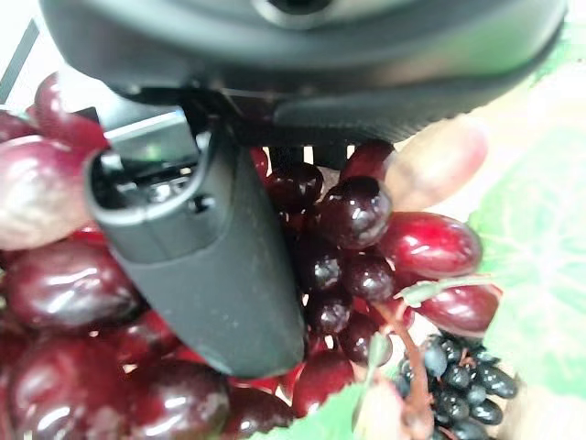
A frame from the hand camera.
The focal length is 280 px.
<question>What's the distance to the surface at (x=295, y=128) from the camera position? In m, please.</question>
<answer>approximately 0.07 meters</answer>
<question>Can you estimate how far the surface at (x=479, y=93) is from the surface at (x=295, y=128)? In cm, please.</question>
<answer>approximately 4 centimeters</answer>
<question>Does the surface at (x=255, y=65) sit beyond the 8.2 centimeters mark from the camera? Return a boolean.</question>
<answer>false</answer>
